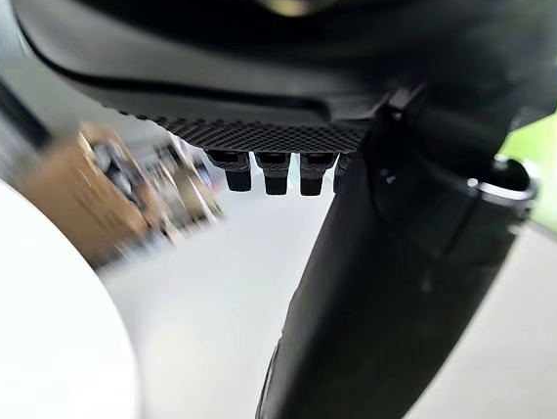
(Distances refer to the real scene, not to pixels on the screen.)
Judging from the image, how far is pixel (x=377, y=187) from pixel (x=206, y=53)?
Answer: 3.7 cm.
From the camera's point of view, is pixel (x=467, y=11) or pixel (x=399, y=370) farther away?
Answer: Pixel (x=399, y=370).
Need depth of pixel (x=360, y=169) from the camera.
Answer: 5.9 cm.
